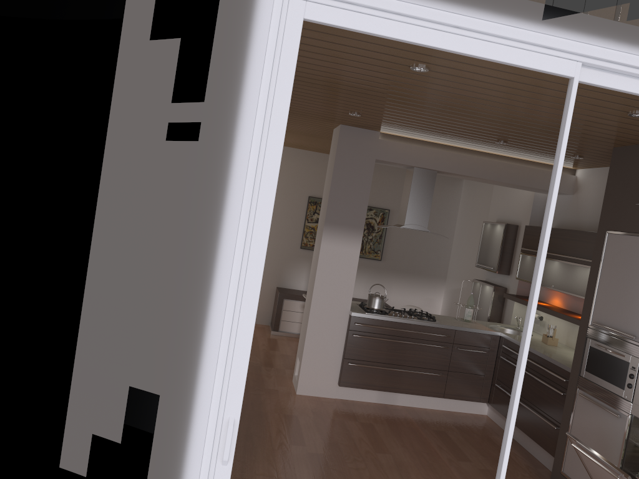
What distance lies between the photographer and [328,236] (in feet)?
17.8

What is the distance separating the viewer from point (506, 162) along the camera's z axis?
18.6ft

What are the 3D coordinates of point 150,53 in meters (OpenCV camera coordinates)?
(-0.55, -0.60, 1.80)

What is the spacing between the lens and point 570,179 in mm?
5765

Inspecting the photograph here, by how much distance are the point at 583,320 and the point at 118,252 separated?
3.80 meters

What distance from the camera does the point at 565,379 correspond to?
451 cm

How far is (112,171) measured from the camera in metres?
1.81

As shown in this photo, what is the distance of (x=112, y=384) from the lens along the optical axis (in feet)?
6.12

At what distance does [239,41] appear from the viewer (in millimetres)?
1841

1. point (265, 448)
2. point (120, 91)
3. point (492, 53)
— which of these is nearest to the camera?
point (120, 91)

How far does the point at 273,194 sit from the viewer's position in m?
1.92

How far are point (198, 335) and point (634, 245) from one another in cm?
339

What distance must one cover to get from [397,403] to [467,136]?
276cm

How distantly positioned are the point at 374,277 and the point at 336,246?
3243 millimetres

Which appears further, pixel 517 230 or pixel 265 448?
pixel 517 230

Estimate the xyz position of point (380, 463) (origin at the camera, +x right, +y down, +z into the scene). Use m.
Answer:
(0.47, 1.72, 4.26)

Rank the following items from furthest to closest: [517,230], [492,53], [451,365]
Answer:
1. [517,230]
2. [451,365]
3. [492,53]

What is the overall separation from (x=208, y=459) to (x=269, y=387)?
3.73 m

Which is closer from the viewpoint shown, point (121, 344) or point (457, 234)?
point (121, 344)

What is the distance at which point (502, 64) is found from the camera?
274 centimetres

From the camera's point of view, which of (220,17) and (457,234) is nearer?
(220,17)

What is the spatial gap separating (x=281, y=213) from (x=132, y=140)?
21.3ft

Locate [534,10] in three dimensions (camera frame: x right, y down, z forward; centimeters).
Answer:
(77, -82, 198)
